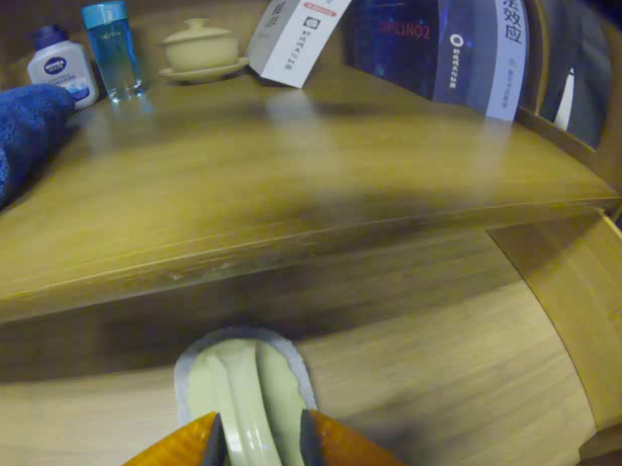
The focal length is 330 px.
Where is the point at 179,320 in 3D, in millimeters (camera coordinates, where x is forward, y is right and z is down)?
(192, -84, 63)

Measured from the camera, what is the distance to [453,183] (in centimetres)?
12.8

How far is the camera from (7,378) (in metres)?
0.14

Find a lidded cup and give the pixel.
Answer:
(201, 48)

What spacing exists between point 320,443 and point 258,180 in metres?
0.11

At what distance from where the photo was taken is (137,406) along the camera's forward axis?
14.4 cm

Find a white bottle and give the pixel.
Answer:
(60, 66)

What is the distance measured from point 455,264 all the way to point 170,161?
0.21 meters

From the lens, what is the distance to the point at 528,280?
0.745ft

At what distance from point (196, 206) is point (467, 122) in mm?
193

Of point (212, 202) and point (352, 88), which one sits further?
point (352, 88)

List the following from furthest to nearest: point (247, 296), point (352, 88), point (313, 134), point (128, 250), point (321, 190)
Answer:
1. point (352, 88)
2. point (247, 296)
3. point (313, 134)
4. point (321, 190)
5. point (128, 250)

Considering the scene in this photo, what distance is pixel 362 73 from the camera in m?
0.32

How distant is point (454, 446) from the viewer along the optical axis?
0.446ft

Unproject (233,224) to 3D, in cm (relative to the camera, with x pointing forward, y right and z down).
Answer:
(10.0, -2.4, -0.3)

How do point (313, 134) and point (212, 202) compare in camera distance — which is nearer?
point (212, 202)

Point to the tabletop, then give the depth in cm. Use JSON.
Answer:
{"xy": [239, 190], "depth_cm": 11.5}

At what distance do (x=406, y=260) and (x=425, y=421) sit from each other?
131 millimetres

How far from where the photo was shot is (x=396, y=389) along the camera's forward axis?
0.16 m

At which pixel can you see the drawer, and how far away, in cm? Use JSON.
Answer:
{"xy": [420, 363], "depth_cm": 17.6}

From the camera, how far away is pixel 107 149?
15.7cm

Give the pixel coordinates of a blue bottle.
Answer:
(111, 43)
